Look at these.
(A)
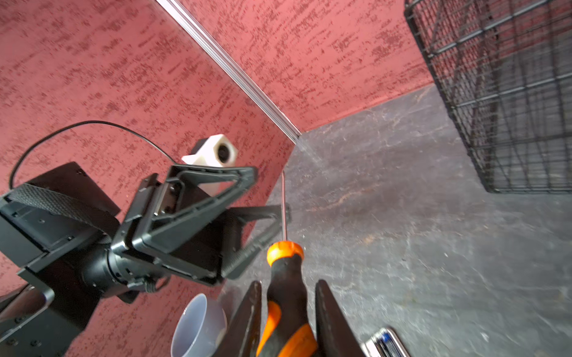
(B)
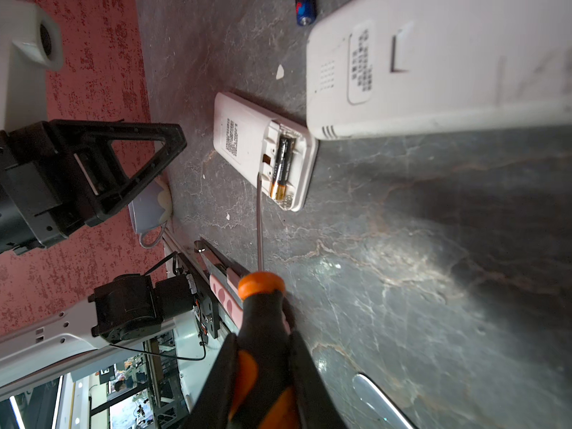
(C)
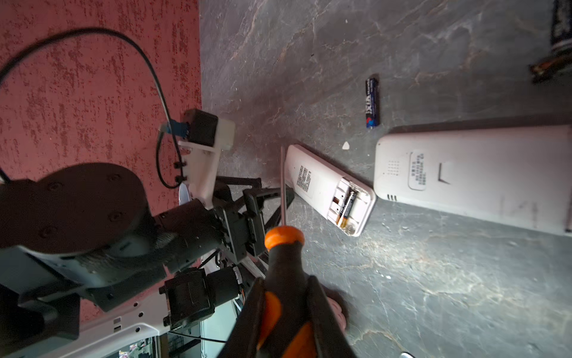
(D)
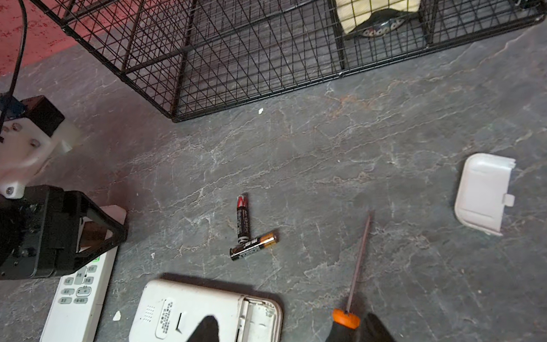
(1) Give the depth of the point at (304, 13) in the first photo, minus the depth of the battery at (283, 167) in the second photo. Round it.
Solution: 31 centimetres.
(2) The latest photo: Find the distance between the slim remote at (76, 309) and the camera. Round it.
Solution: Approx. 28 centimetres.
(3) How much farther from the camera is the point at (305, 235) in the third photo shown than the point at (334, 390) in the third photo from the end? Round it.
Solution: 10 centimetres.
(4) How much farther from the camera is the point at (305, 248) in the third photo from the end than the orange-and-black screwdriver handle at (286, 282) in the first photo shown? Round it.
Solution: 9 centimetres.
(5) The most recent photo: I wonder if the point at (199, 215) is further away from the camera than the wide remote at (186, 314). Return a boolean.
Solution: True
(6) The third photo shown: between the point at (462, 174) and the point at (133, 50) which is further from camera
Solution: The point at (133, 50).
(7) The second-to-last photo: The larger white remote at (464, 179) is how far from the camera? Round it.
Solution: Approx. 13 centimetres.
